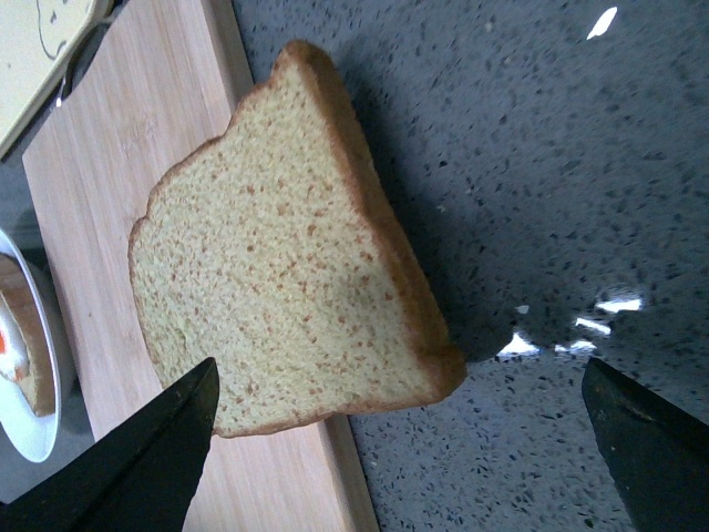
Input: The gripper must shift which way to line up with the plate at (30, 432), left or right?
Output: left
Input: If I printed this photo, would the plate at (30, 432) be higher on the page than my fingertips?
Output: no
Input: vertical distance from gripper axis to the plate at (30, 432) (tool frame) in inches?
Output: down: 8.9
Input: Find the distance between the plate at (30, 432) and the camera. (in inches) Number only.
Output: 14.1
